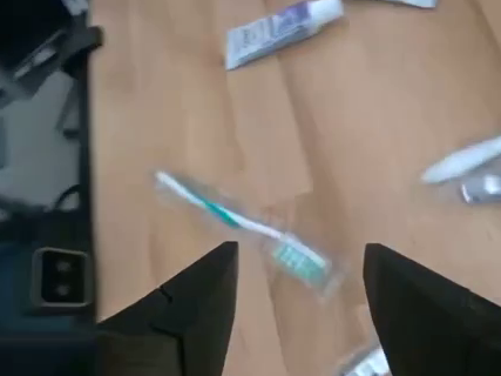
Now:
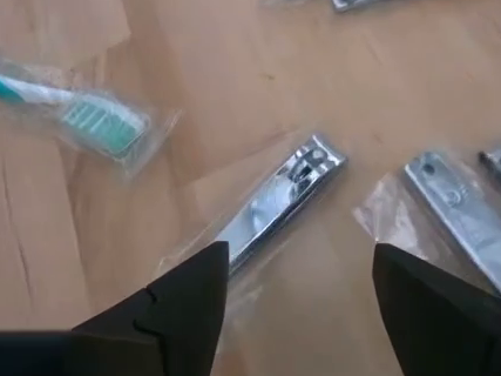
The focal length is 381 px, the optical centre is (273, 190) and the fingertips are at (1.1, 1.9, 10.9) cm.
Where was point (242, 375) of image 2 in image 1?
out of view
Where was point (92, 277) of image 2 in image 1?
[291, 370]
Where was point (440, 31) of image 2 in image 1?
out of view
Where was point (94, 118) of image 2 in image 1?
[297, 258]
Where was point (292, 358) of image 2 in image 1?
out of view
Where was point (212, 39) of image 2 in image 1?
[373, 206]
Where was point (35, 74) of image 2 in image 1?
[247, 209]
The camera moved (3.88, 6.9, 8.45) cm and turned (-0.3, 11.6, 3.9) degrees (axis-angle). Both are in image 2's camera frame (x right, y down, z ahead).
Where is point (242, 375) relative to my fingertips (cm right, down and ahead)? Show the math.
Same point in image 1: out of view, so can't triangulate
Depth by eye ≈ 12.1 cm
Right of the camera = (x - centre x) * depth / focal length = (242 - 273) * 12.1 / 381 = -1.0 cm
Down from the camera = (y - centre y) * depth / focal length = (375 - 190) * 12.1 / 381 = 5.9 cm
From the fingertips = (right, down, depth) - fingertips = (-1.0, 5.9, 12.1) - (1.1, 1.9, 10.9) = (-2.1, 4.0, 1.2) cm
If I closed now, would that point be between the fingertips? no
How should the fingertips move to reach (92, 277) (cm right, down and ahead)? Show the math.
Same point in image 1: (291, 370)
Lens distortion: small
Without the rotation = (291, 370) rotated by (0.3, -11.6, -3.9) degrees = (226, 370)
Shift in x = 226 - 92 = 134 px
Pixels from centre = 226 - 273 = -47 px
Depth = (focal length * move right - pixels from centre * move ahead) / shift = (381 * 3.88 - (-47) * 8.45) / 134 = (1478.28 - (-397.15)) / 134 = 1875.43 / 134 = 14.0 cm
Right of the camera = (x - centre x) * depth / focal length = (92 - 273) * 14.0 / 381 = -6.7 cm
Down from the camera = (y - centre y) * depth / focal length = (277 - 190) * 14.0 / 381 = 3.2 cm
From the fingertips = (right, down, depth) - fingertips = (-6.7, 3.2, 14.0) - (1.1, 1.9, 10.9) = (-7.8, 1.3, 3.1) cm
If I closed now, would that point be between the fingertips? no
